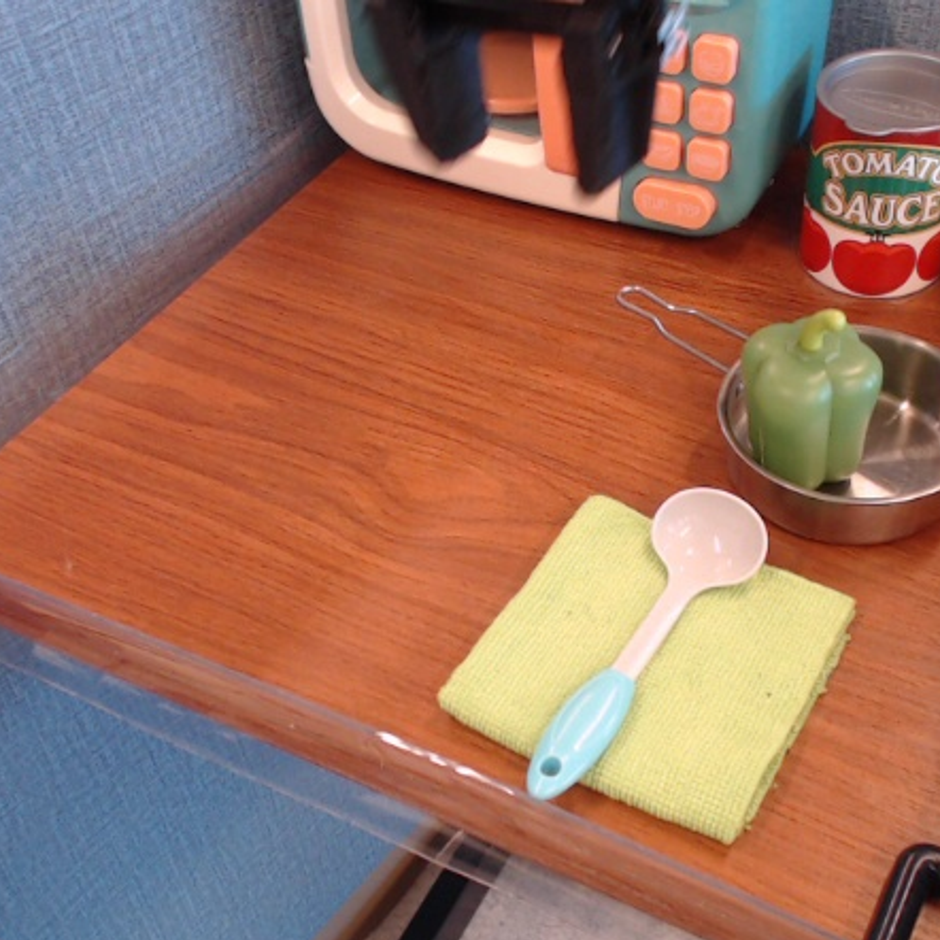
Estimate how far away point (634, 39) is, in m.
0.321
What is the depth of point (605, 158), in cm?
33.9
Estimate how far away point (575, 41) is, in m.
0.319
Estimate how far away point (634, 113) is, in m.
0.350
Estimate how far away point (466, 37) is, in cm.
36.9
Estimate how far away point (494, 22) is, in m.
0.342
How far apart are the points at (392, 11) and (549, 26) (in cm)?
4.6
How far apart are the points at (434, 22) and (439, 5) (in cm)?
0.6
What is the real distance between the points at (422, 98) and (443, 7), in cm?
2.6
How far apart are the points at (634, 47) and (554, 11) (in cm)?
2.5
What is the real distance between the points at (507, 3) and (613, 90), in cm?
4.0
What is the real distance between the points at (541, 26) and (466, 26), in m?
0.026
